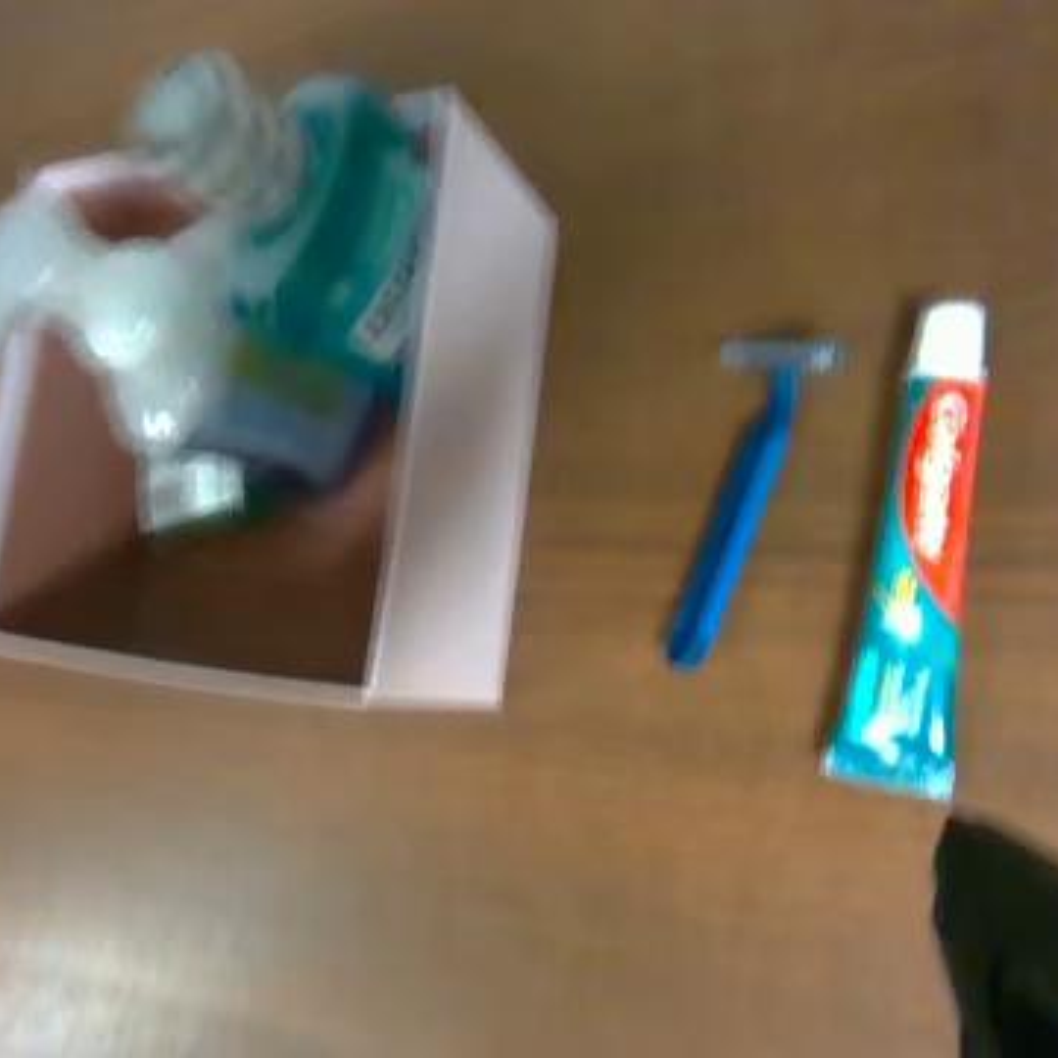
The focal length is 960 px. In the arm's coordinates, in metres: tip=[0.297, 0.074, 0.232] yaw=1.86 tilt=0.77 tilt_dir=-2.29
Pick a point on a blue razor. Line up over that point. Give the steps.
Blue razor: pixel (794, 357)
Spot straight below the gripper: (776, 771)
Gap right in the picture ≈ 0.016 m
Gap up in the picture ≈ 0.137 m
Picture right, in the arm's axes = (cos(yaw), sin(yaw)) = (cos(1.86), sin(1.86)) = (-0.285, 0.958)
Picture up, in the arm's axes = (-sin(yaw), cos(yaw)) = (-0.958, -0.285)
Move = gap right * picture right + gap up * picture up = 0.016 * (-0.285, 0.958) + 0.137 * (-0.958, -0.285) = (-0.136, -0.024) m
New position = tip + move = (0.297, 0.074) + (-0.136, -0.024) = (0.161, 0.050) m
Distance to move = sqrt((-0.136)^2 + (-0.024)^2) = 0.138 m
Lined up already (within 0.02 m)? 0.138 >= 0.02, so no
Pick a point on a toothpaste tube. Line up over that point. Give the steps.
Toothpaste tube: pixel (891, 747)
Spot straight below the gripper: (776, 771)
Gap right in the picture ≈ 0.035 m
Gap up in the picture ≈ 0.008 m
Picture right, in the arm's axes = (cos(yaw), sin(yaw)) = (cos(1.86), sin(1.86)) = (-0.285, 0.958)
Picture up, in the arm's axes = (-sin(yaw), cos(yaw)) = (-0.958, -0.285)
Move = gap right * picture right + gap up * picture up = 0.035 * (-0.285, 0.958) + 0.008 * (-0.958, -0.285) = (-0.018, 0.031) m
New position = tip + move = (0.297, 0.074) + (-0.018, 0.031) = (0.279, 0.105) m
Distance to move = sqrt((-0.018)^2 + 0.031^2) = 0.036 m
Lined up already (within 0.02 m)? 0.036 >= 0.02, so no
